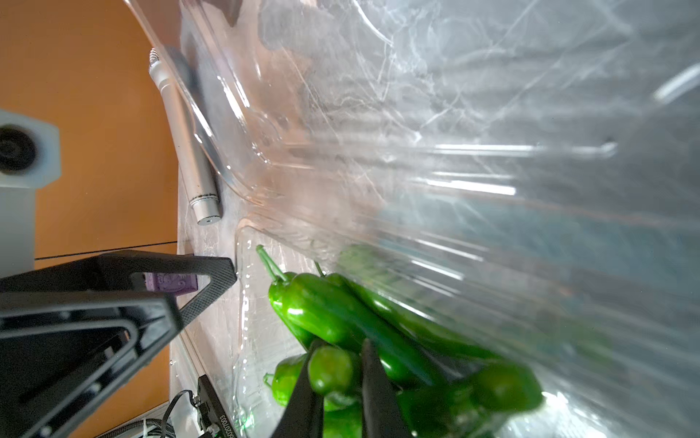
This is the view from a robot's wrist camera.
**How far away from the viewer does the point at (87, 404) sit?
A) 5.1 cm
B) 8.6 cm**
B

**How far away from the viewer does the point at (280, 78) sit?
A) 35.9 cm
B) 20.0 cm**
B

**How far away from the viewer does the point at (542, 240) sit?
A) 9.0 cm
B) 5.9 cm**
A

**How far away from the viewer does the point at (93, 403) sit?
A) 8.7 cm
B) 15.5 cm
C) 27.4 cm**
A

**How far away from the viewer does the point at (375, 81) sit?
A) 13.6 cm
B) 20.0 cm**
A

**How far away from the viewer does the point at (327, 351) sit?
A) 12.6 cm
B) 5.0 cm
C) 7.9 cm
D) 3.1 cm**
C

